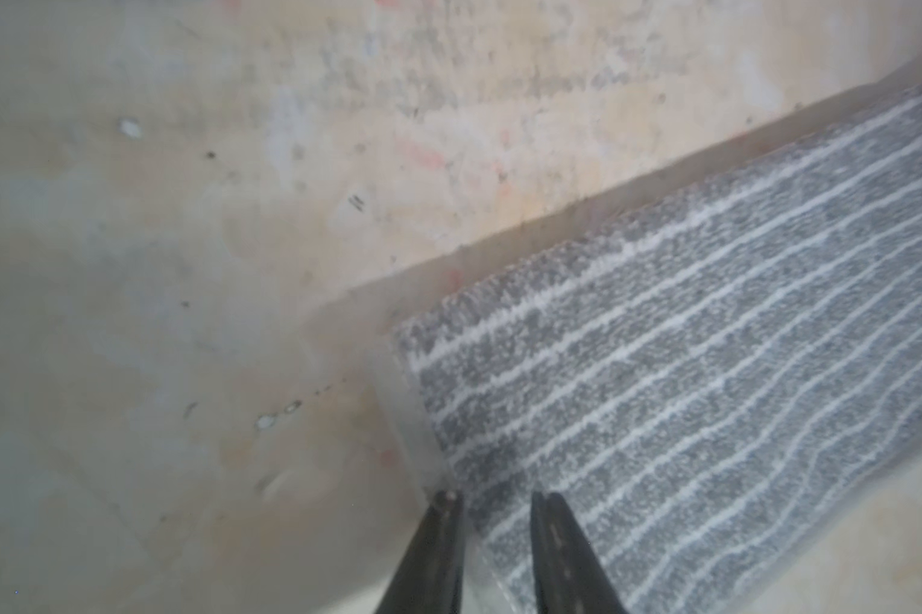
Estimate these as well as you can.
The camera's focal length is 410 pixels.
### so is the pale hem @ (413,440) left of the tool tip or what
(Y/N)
Y.

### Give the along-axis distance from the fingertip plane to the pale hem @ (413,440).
1.0cm.

